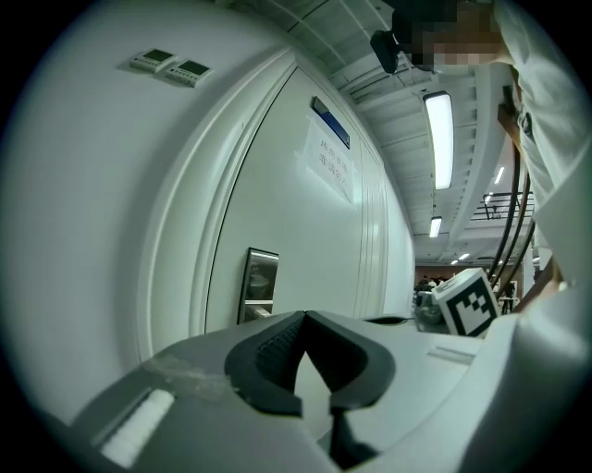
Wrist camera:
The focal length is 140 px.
Would you say the spot at (285, 187) sits under 18 cm away from the camera? Reply YES or NO.
NO
Looking at this photo, what's the depth of the spot at (403, 297)?
175.6 cm
In this picture, how far from the camera is the spot at (185, 310)?
17.0 cm
The spot at (302, 273) closer than the spot at (378, 251)? Reply YES or NO.
YES
How far is the spot at (415, 209) from me, looking through this camera?
212.0 cm
what is distance of the spot at (215, 296) to the camera
21.6 cm
Could you tell me how far apart the spot at (302, 273) and the spot at (215, 296) really are?
21.3 cm
